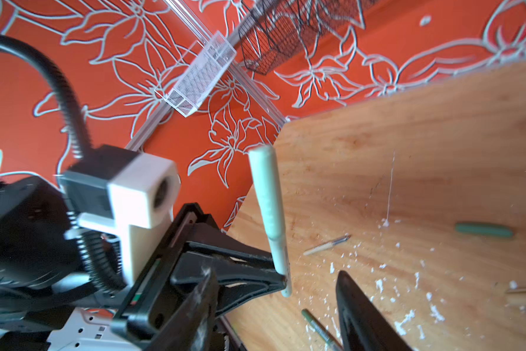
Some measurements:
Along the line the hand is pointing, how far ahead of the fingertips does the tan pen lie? approx. 26.5 cm
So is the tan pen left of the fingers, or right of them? right
